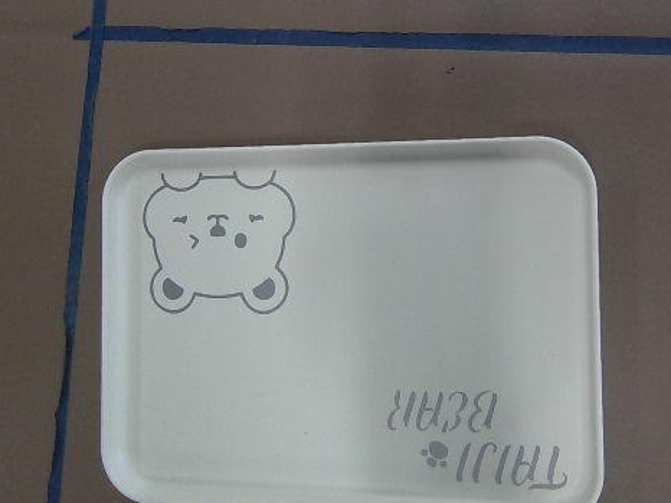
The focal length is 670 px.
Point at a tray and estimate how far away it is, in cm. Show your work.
Location: (350, 330)
Edge pixels: (102, 332), (598, 332)
Span in the image = 598 − 102 = 496 px
True span ≈ 31.2 cm
Depth = focal length × true span / span in the image = 670 × 31.2 / 496 = 42.1 cm
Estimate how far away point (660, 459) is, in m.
0.377
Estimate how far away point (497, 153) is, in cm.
39.8
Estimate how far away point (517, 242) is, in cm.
39.5
